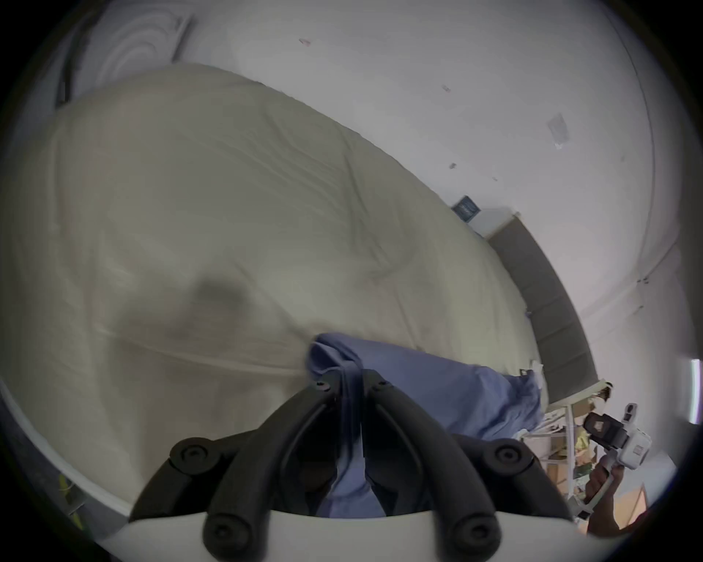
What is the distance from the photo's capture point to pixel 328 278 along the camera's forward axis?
0.780 feet

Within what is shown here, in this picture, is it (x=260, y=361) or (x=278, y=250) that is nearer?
(x=260, y=361)

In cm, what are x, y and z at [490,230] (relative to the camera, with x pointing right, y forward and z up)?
(99.8, 125.2, 37.1)

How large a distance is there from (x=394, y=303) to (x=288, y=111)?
577mm

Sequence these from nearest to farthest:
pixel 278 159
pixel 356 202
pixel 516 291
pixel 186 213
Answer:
pixel 186 213 < pixel 278 159 < pixel 356 202 < pixel 516 291

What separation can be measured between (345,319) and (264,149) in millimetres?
296

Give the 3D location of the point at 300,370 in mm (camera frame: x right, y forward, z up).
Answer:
(-44, 165, -77)

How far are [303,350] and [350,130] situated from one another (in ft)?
2.98

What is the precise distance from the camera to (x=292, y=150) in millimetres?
330

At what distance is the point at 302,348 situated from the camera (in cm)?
17.7

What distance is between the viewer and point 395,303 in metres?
0.29

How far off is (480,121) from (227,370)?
1.32m

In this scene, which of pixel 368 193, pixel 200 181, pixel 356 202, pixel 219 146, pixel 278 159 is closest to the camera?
pixel 200 181

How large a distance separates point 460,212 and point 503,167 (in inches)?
16.64

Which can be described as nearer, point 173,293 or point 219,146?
point 173,293

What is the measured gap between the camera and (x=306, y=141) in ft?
1.27

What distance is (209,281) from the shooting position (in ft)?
0.49

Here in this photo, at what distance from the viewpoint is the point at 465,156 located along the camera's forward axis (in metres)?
0.90

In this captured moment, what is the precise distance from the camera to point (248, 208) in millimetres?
208

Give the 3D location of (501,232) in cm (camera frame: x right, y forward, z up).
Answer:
(102.6, 116.6, 33.7)

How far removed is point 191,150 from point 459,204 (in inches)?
53.64

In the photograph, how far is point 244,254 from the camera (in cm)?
18.2

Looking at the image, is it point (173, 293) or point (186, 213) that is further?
point (186, 213)
